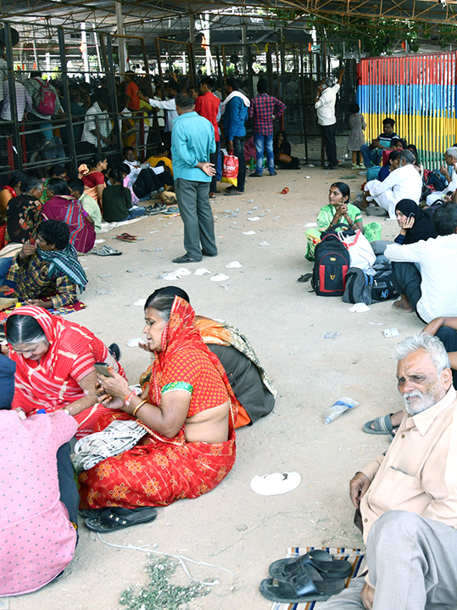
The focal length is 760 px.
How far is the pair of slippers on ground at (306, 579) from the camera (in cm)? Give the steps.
Edges: (261, 581), (348, 576)
Real size ≈ 34.9 cm
Size in pixels = √((348 − 261)² + (581 − 576)²) = 87 px
Distance = focal length × real size ÷ size in pixels = 760 × 34.9 ÷ 87 = 304.9 cm
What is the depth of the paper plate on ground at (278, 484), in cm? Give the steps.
Edges: (250, 485), (301, 480)
Real size ≈ 26.2 cm
Size in pixels = √((301 − 250)² + (485 − 480)²) = 51 px
Distance = focal length × real size ÷ size in pixels = 760 × 26.2 ÷ 51 = 390.4 cm
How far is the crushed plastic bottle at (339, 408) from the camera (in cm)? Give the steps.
Edges: (324, 422), (357, 401)
Real size ≈ 23.6 cm
Size in pixels = √((357 − 324)² + (422 − 401)²) = 39 px
Distance = focal length × real size ÷ size in pixels = 760 × 23.6 ÷ 39 = 459.9 cm
